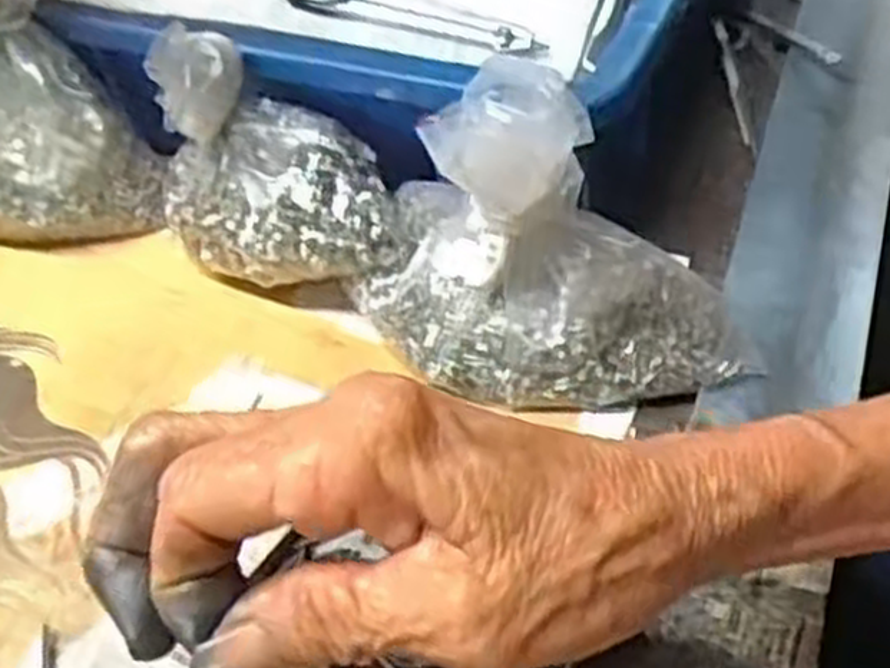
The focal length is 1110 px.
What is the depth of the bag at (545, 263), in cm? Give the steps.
Edges: (488, 58), (724, 384)
Actual span ≈ 12.8 cm
Apparent span = √((724 - 488)² + (384 - 58)²) = 402 px
Depth = focal length × actual span / apparent span = 1110 × 12.8 / 402 = 35.3 cm
